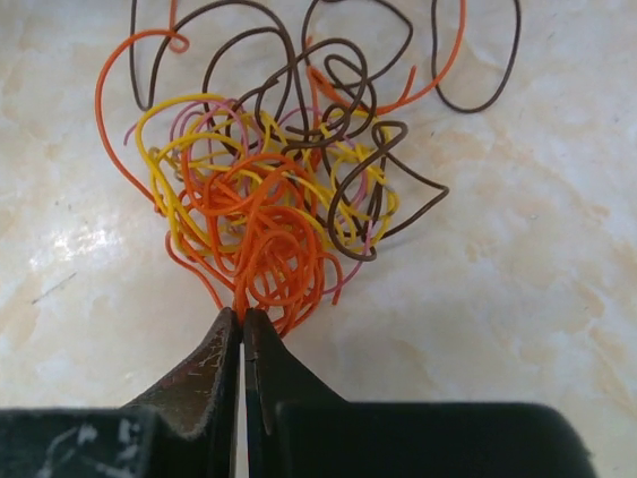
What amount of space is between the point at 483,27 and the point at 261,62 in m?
0.098

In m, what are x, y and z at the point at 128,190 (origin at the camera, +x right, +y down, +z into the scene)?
(-0.076, -0.019, 0.189)

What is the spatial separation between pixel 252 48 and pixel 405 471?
0.685 ft

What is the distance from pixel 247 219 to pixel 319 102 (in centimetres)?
7.1

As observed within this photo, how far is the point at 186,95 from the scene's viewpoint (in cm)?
18.8

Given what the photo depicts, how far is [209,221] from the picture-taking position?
0.532 feet

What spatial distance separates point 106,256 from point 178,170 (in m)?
0.044

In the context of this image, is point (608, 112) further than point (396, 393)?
Yes

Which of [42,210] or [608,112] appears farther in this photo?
[608,112]

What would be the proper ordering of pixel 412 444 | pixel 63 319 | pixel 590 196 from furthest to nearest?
pixel 590 196 > pixel 63 319 > pixel 412 444

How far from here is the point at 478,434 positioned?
3.4cm

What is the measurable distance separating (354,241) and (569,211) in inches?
3.42

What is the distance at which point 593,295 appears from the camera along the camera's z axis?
0.192 meters

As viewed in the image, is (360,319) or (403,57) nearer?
(360,319)

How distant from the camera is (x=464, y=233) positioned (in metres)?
0.195

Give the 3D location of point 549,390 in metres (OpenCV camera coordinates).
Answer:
(0.080, 0.053, 0.180)

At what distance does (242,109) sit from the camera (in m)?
0.186

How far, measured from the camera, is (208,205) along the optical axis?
6.35 inches

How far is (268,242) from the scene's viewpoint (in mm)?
154

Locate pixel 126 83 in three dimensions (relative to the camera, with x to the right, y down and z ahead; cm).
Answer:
(-8.3, -6.7, 20.4)

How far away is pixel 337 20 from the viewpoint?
0.220 metres

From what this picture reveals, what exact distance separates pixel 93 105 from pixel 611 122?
215mm

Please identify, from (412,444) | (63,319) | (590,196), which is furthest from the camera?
(590,196)
